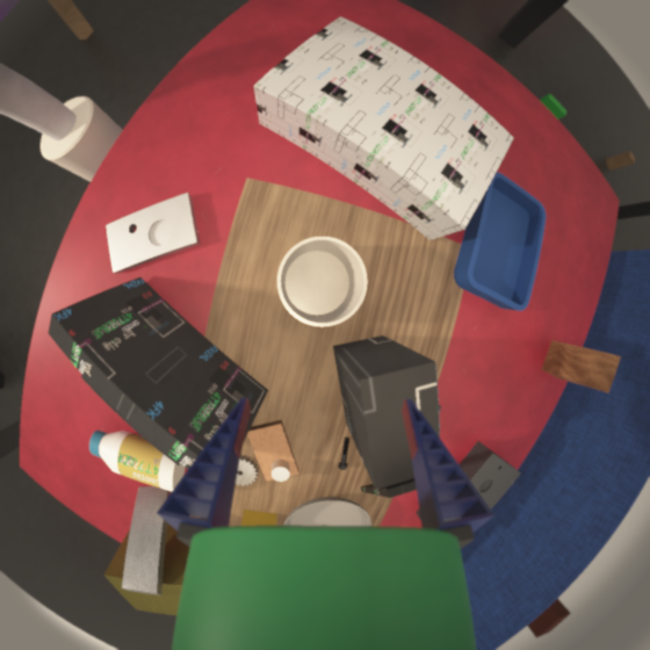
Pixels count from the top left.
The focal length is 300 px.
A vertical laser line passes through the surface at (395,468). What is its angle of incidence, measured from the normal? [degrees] ~0°
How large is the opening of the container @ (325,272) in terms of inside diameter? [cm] ~6.6 cm
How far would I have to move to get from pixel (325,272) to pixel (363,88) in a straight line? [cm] ~17.4 cm
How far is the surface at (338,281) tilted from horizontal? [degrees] ~0°
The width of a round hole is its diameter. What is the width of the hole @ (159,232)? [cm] ~2.6 cm
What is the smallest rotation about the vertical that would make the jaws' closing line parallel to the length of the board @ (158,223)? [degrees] ~14°
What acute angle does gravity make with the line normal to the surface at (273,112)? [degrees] ~90°
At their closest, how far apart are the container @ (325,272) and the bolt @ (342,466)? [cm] ~12.8 cm
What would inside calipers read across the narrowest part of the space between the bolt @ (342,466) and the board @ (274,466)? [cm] ~4.3 cm
